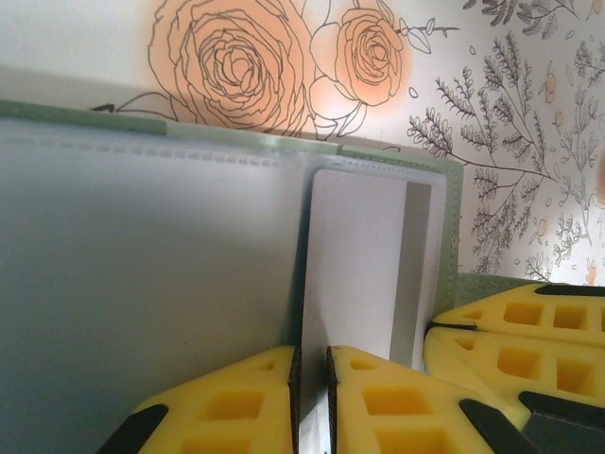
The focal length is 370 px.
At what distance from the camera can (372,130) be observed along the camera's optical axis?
10.8 centimetres

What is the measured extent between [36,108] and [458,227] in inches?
5.09

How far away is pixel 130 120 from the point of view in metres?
0.068

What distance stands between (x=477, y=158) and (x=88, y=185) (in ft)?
0.434

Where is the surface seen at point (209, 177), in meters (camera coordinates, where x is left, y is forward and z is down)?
(0.020, 0.076, -0.010)

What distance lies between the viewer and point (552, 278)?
202 mm

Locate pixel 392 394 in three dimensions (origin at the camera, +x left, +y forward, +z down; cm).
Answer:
(-1.7, 7.1, 3.2)

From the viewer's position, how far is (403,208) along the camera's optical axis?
0.368 feet

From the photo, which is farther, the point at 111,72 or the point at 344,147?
the point at 344,147

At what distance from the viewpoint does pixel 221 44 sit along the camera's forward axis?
78mm

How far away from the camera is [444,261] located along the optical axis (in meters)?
0.132

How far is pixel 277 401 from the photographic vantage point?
2.57 inches

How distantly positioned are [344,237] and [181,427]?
58mm

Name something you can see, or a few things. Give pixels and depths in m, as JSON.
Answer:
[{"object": "pale credit card", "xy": [354, 256], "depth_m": 0.102}, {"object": "card holder", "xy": [188, 132], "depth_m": 0.074}]

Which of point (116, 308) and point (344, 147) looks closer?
point (116, 308)

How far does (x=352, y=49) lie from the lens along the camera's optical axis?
0.099m
